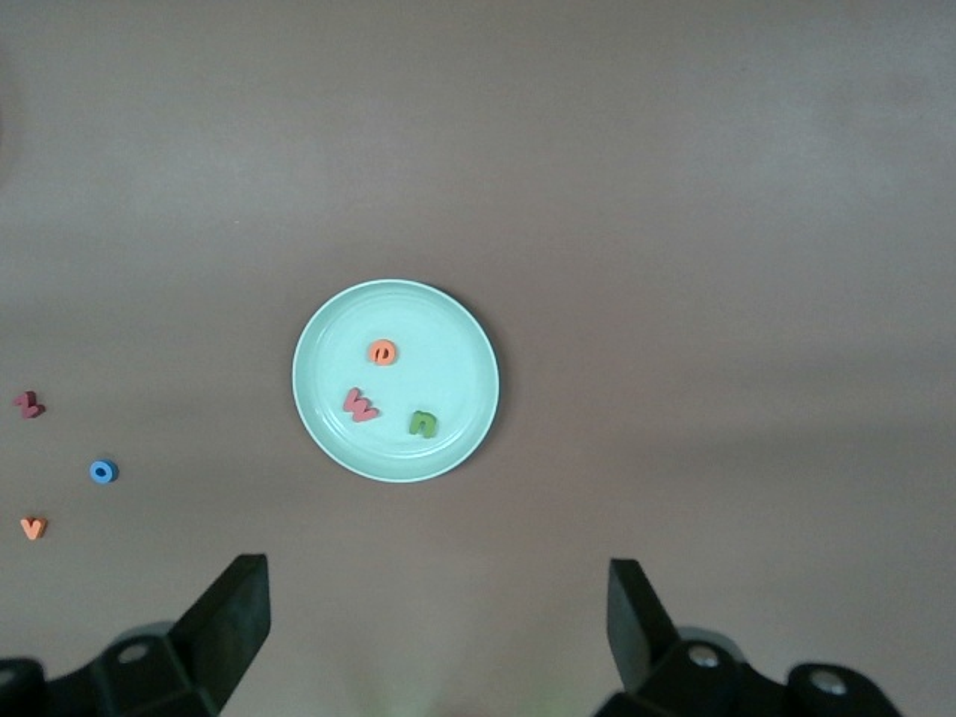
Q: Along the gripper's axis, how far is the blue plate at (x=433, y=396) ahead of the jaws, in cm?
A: 40.3 centimeters
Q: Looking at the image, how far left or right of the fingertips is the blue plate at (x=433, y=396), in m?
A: Left by 0.032 meters
